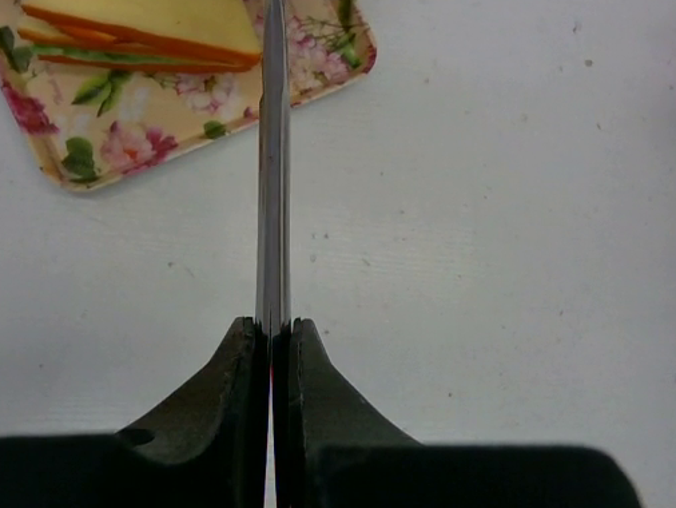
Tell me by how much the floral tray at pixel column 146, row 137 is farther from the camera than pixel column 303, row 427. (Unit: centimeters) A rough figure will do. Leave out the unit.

22

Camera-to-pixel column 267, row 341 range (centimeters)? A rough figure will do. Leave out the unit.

12

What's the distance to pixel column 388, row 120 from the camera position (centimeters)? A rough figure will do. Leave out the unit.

34

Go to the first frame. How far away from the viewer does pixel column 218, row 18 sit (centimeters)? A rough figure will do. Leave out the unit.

26

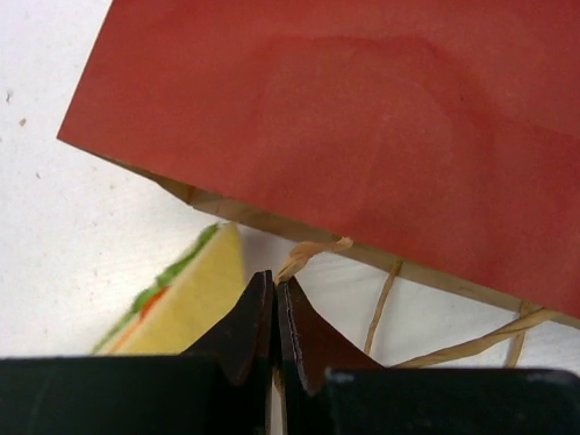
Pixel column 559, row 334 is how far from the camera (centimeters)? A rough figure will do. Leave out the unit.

25

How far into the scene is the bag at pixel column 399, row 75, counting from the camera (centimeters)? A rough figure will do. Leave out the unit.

17

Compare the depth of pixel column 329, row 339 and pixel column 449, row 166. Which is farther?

pixel column 449, row 166

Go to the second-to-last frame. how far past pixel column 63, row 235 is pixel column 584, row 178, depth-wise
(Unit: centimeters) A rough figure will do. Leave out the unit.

8

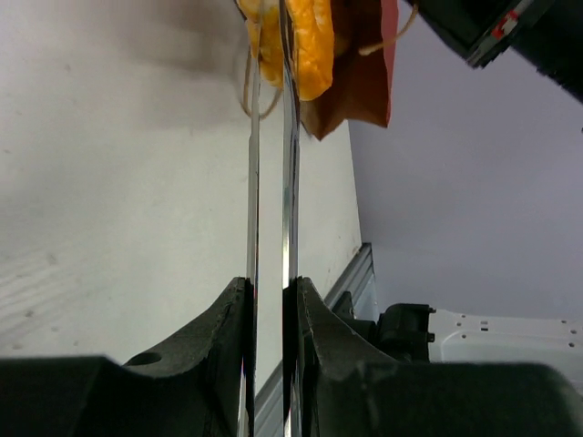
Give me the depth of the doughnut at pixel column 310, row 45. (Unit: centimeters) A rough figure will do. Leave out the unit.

22

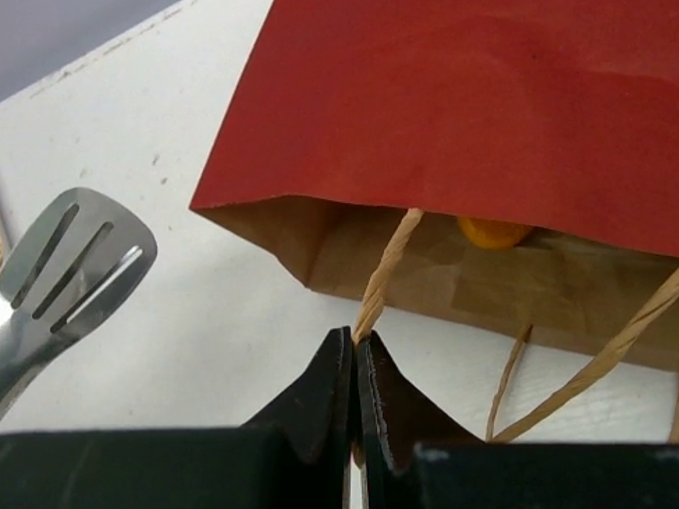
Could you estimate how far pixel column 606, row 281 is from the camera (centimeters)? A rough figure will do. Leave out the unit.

27

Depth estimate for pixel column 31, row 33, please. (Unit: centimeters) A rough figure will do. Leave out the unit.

59

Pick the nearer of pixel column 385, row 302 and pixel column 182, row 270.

pixel column 385, row 302

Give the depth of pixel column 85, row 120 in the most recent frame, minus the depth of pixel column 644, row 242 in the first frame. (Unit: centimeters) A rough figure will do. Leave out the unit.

16

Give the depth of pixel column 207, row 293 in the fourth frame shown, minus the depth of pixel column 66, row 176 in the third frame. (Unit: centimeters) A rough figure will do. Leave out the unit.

20

